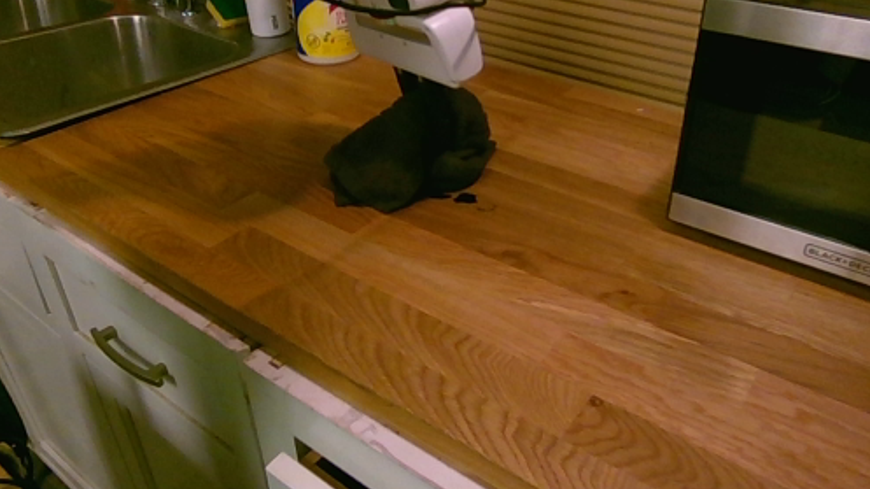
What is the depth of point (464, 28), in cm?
63.7
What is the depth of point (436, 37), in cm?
62.6
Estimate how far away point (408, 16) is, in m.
0.64
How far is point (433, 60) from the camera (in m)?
0.66
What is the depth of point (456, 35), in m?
0.63
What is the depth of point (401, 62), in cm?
71.8
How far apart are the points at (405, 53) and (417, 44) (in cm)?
3.2
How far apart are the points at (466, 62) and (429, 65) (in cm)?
4.5
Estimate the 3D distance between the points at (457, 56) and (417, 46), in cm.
5.6
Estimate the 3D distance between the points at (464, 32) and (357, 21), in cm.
17.0
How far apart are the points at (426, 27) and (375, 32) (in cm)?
12.2
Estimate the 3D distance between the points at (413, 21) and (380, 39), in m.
0.10
